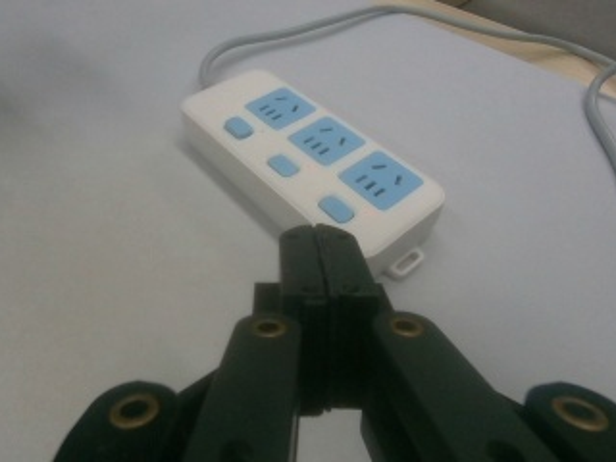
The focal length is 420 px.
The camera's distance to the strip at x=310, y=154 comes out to 24 centimetres.
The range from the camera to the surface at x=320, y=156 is 24 centimetres.
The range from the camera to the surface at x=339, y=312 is 8 centimetres.
